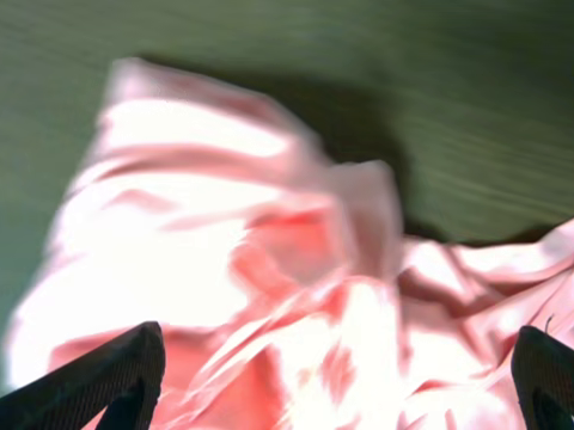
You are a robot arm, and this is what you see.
Counting only the direction the gripper points, the shirt at (317, 263) is ahead of the jaw tips by 0.075 meters.
The side-to-side move that centers the gripper on the shirt at (317, 263) is 0.010 meters to the left.
